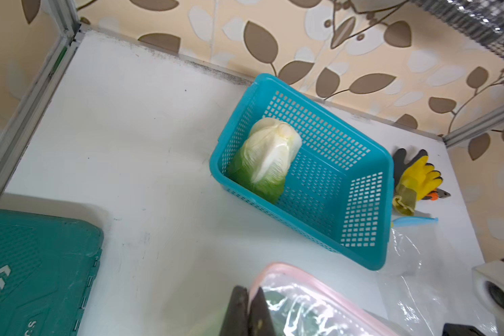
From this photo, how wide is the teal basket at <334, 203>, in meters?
Approximately 0.358 meters.
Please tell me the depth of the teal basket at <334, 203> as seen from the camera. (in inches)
Maybe 21.4 inches.
